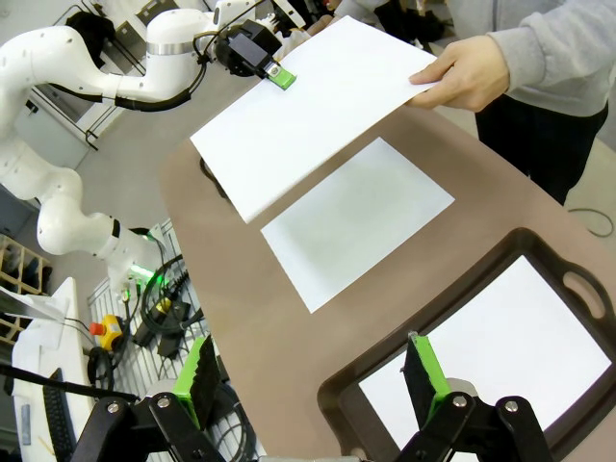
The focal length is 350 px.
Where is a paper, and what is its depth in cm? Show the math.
Location: (351, 220)
Endpoints: (286, 272), (417, 168)
Apparent size = sqrt((417 - 286)^2 + (272 - 168)^2) = 167 px
Actual size ≈ 29.2 cm
Distance from the camera = focal length * actual size / apparent size = 350 * 29.2 / 167 = 61.2 cm
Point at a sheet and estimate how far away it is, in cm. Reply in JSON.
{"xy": [516, 342], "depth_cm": 38.8}
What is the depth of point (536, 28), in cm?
29.7
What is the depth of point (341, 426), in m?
0.426
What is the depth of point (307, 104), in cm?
42.6
